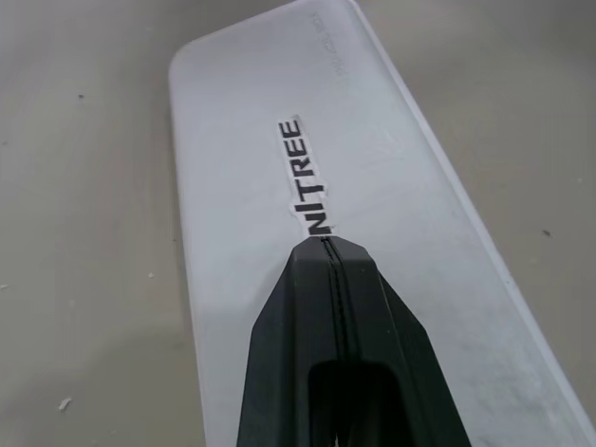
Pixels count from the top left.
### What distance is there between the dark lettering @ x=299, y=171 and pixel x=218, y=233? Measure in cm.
3.3cm.

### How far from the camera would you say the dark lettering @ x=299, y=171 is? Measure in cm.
12.0cm.

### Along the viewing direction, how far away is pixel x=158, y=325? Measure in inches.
5.1in.

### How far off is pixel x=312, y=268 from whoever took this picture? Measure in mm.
72mm.

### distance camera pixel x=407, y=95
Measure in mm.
128mm.

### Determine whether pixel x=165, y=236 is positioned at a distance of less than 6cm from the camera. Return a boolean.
False

